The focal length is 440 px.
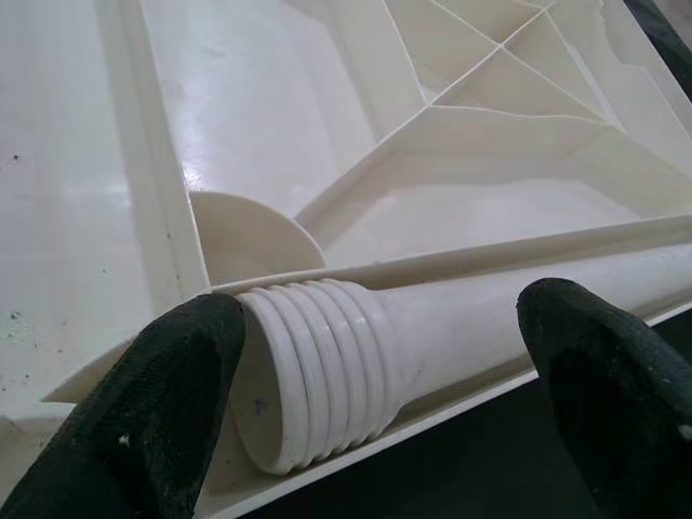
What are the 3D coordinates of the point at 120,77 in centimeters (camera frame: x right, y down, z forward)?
(-8.1, -6.3, 15.6)

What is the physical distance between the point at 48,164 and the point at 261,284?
79 millimetres

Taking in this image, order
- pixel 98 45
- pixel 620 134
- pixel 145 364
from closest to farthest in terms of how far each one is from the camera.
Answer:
pixel 145 364 < pixel 98 45 < pixel 620 134

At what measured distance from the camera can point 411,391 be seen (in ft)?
0.373

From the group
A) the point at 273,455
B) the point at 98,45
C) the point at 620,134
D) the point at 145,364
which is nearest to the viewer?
the point at 145,364

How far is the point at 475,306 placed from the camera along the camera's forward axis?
13.2 centimetres

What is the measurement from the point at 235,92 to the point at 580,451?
165 millimetres

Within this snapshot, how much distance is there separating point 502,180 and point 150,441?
0.220m

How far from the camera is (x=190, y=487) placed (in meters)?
0.073

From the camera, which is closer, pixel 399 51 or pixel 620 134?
pixel 399 51

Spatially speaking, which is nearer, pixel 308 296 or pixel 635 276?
pixel 308 296

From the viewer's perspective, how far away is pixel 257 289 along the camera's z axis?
0.348ft

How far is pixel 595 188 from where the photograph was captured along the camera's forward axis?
0.957ft

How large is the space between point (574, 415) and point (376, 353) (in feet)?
0.145

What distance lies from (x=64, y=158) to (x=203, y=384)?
0.322ft

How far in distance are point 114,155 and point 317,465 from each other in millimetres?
113

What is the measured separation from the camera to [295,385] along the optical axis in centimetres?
9.5

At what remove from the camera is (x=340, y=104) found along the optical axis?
0.201 m

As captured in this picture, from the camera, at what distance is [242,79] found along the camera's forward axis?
7.14 inches

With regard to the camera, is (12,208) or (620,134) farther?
(620,134)

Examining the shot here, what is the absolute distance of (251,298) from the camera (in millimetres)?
101

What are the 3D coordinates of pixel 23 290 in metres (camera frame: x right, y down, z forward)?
(-0.084, 0.009, 0.113)

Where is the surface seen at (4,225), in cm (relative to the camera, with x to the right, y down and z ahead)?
(-9.2, -0.8, 11.7)
